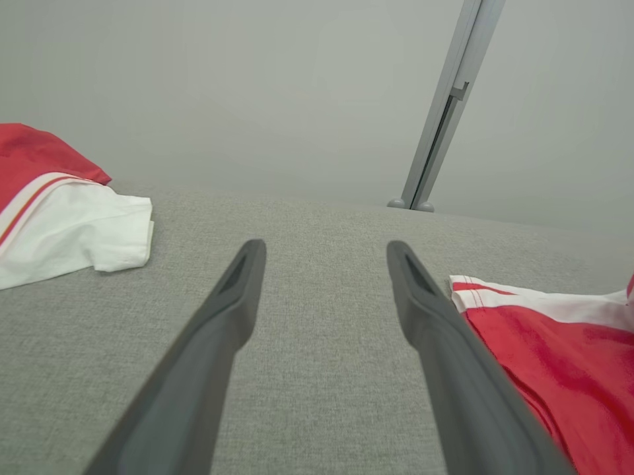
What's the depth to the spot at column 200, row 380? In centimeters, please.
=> 6.3 cm.
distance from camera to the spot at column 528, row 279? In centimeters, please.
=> Estimated at 30.0 cm.
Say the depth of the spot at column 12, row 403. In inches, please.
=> Maybe 6.6 in.
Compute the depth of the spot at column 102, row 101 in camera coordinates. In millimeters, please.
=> Roughly 601 mm.
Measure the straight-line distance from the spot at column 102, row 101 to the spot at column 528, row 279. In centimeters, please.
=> Close to 73.4 cm.
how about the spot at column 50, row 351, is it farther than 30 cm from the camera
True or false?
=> False.
